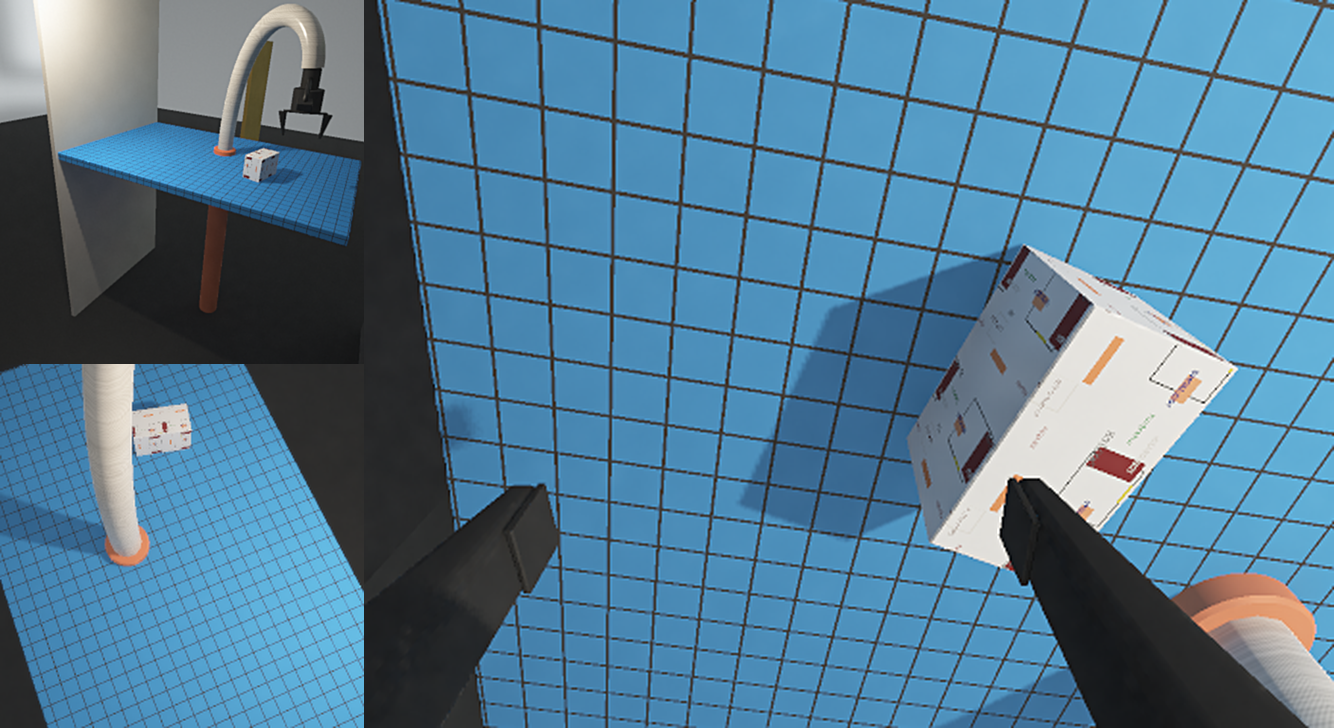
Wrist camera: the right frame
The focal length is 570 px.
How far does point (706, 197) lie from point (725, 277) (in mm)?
39

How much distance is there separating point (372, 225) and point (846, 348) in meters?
0.497

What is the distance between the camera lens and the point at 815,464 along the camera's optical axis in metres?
0.323

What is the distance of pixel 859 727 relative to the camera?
0.436m

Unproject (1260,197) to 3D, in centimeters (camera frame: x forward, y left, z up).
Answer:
(26.3, -18.4, 7.6)

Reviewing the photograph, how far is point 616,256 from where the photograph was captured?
10.41 inches

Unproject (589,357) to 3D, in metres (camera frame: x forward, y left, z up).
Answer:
(0.288, 0.136, 0.003)

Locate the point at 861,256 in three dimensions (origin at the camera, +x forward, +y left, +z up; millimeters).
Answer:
(269, -6, 52)

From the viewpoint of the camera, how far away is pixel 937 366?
297 millimetres

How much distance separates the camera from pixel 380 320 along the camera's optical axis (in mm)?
526

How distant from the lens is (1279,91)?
0.797 feet

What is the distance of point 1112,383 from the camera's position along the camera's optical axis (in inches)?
8.33

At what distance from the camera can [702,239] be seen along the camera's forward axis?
26.2 cm

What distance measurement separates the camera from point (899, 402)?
1.004ft
